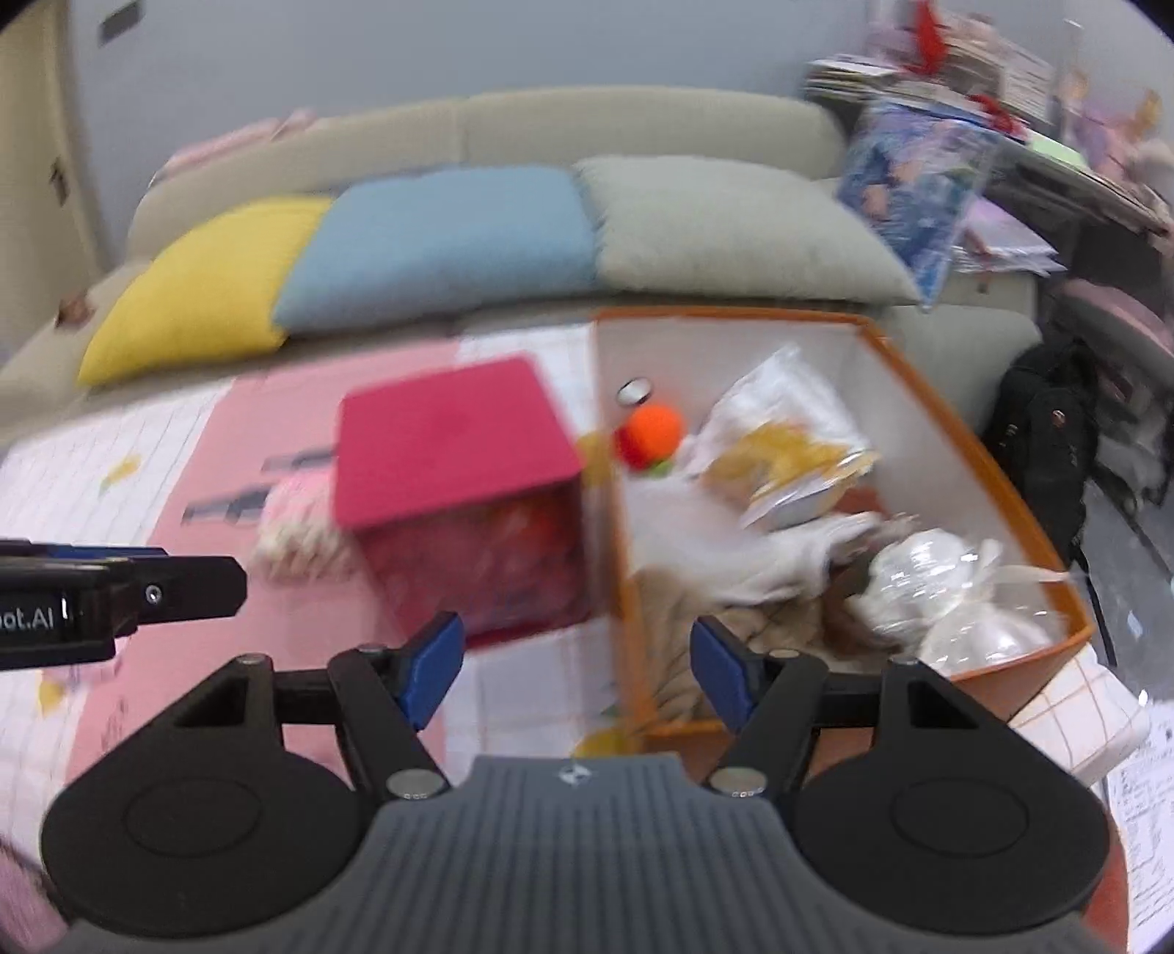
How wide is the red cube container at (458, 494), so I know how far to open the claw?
107 millimetres

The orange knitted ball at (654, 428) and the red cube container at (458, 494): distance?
196 millimetres

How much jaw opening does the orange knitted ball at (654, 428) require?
42 millimetres

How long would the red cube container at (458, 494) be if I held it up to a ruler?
155 millimetres

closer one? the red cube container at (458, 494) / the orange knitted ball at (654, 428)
the red cube container

